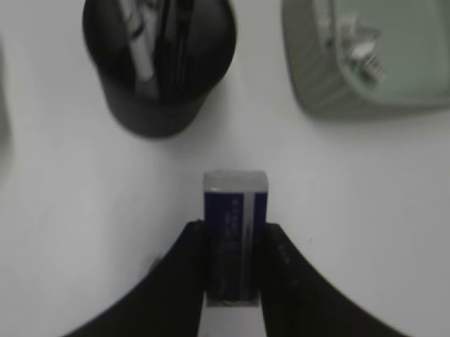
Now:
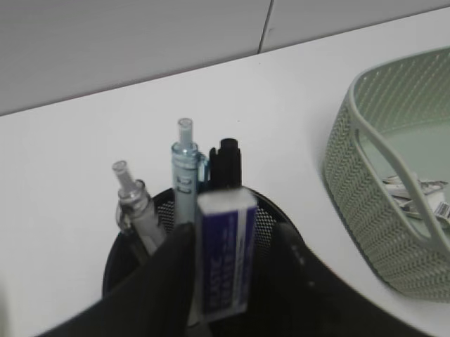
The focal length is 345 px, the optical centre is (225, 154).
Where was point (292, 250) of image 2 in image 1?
on the gripper
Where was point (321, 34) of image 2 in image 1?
out of view
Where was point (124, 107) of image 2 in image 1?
out of view
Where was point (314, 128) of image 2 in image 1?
out of view
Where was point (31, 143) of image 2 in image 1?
out of view
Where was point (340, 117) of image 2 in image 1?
out of view
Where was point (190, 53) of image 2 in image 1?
out of view
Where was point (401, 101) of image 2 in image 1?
out of view
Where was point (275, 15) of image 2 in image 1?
out of view
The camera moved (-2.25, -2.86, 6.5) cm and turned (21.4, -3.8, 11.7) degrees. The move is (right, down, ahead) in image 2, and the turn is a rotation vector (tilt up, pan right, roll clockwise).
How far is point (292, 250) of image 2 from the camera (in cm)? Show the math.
Match in image 1: it moves with the camera, so can't triangulate
Depth by eye ≈ 9.5 cm
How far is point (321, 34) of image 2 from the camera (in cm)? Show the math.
Match in image 1: out of view, so can't triangulate
Depth by eye ≈ 38.4 cm
